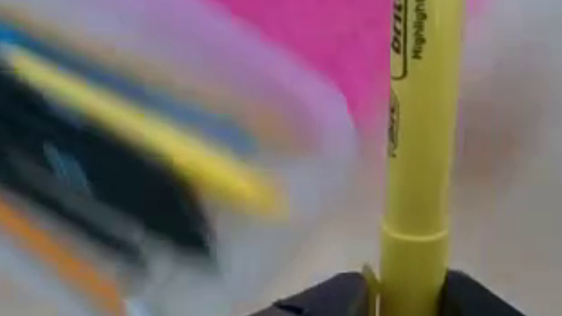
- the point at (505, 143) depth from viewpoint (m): 0.283
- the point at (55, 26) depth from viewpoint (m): 0.279
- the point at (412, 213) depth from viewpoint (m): 0.090
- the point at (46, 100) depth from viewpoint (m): 0.261
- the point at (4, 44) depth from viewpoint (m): 0.272
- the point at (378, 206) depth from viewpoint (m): 0.265
